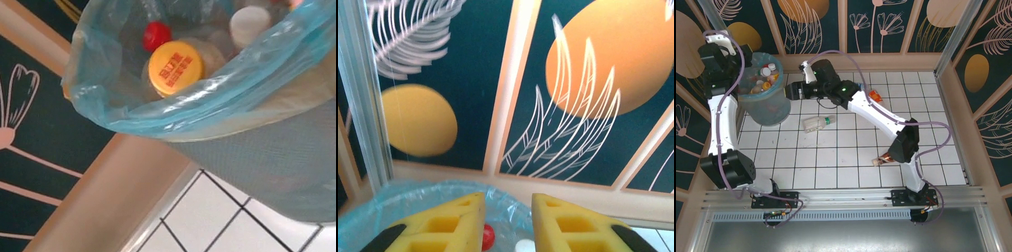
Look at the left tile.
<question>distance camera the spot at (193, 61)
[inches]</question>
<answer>It's 7.5 inches away.</answer>
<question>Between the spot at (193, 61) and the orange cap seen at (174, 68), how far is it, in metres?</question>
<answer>Estimated: 0.011 metres.</answer>
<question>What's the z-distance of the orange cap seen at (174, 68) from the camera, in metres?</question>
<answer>Maybe 0.192 metres.</answer>
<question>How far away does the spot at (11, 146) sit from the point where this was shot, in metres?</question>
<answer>The depth is 0.488 metres.</answer>
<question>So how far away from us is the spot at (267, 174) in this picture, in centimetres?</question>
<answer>Approximately 27.9 centimetres.</answer>
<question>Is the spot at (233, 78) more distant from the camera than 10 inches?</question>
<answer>Nope</answer>
